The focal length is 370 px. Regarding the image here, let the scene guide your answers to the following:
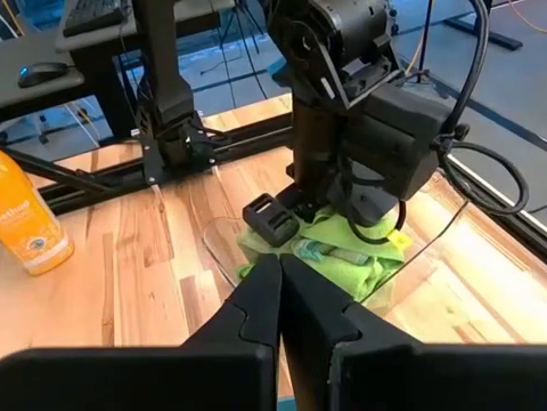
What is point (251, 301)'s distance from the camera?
7.3 centimetres

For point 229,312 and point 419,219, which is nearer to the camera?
point 229,312

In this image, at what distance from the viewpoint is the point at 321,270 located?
1.185ft

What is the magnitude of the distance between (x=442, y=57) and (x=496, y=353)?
3197mm

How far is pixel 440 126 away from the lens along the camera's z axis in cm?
25.8

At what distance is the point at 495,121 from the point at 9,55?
2.301 metres

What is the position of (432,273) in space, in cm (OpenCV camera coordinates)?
(18.6, 8.0, 44.8)

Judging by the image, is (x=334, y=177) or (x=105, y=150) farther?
(x=105, y=150)

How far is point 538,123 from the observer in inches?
81.27

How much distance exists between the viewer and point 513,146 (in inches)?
76.71

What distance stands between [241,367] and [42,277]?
23.03 inches

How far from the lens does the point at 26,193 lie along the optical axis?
1.499 ft

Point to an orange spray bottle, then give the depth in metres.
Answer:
(1,206), 0.436 metres

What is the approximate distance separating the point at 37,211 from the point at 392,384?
0.542m

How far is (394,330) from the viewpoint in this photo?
0.215 ft

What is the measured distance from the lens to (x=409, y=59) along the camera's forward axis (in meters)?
2.788

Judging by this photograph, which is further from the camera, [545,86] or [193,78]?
[193,78]

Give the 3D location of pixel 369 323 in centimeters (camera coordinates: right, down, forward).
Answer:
(1.7, 2.1, 6.7)
